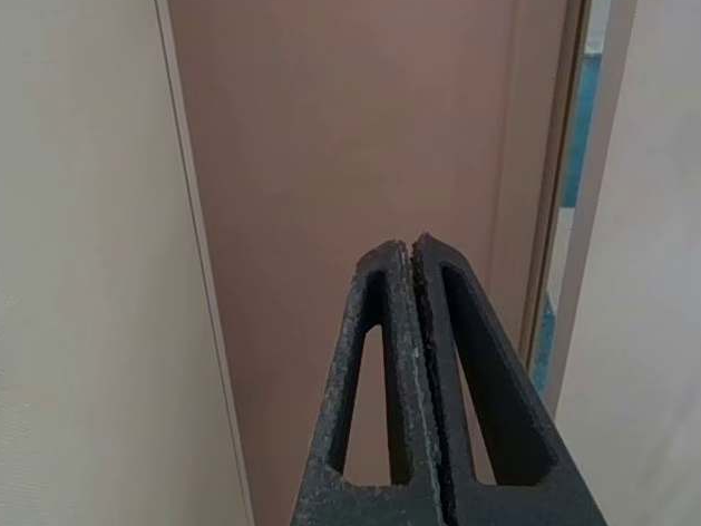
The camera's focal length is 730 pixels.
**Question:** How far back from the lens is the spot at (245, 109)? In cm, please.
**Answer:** 61.1

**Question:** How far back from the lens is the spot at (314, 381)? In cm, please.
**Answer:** 76.4

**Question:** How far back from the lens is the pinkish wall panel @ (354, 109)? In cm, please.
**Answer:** 60.4

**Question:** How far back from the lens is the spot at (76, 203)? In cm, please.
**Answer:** 36.6

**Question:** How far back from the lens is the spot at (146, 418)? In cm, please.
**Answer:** 45.7

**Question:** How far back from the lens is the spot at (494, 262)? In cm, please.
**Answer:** 68.0

